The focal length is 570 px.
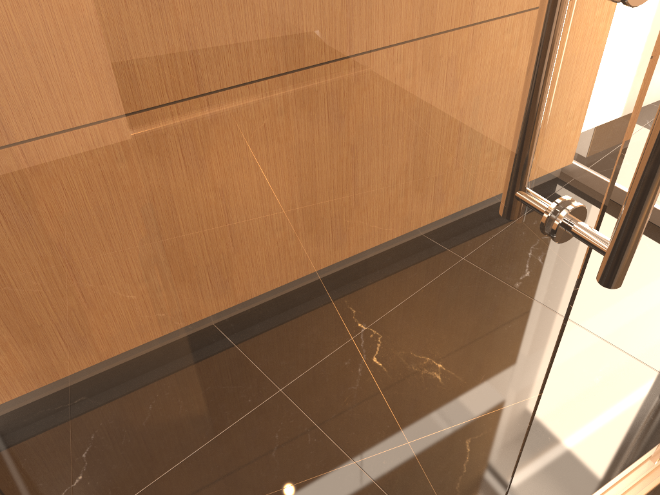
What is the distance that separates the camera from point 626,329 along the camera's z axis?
83.9 inches

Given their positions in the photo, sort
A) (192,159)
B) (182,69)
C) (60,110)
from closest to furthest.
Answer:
1. (60,110)
2. (182,69)
3. (192,159)

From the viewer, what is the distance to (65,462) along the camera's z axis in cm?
41

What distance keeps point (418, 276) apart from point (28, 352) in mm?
315

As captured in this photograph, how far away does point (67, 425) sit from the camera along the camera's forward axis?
390 millimetres

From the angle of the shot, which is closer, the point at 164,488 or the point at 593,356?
the point at 164,488

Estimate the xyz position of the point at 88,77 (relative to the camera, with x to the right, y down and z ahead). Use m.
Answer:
(-0.12, -0.08, 0.28)

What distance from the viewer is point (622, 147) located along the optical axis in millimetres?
584

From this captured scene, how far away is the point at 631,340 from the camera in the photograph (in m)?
2.09

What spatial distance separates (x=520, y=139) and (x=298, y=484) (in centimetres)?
41

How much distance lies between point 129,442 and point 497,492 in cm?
78

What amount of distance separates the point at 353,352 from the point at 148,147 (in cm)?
29

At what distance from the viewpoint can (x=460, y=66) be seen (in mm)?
402

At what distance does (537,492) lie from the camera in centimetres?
166

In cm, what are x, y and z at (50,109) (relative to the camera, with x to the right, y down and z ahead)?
(-13, -7, 27)

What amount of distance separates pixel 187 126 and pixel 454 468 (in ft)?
2.28

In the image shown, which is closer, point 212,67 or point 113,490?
point 212,67

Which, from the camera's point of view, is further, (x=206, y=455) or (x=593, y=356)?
(x=593, y=356)

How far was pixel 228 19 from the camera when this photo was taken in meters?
0.30

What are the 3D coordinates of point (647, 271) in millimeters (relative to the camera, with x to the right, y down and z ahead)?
(1315, 100, 2368)

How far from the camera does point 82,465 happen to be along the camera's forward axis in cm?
42

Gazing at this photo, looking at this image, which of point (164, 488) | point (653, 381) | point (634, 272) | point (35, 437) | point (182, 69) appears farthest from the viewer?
point (634, 272)

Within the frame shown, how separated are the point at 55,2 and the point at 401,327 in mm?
396
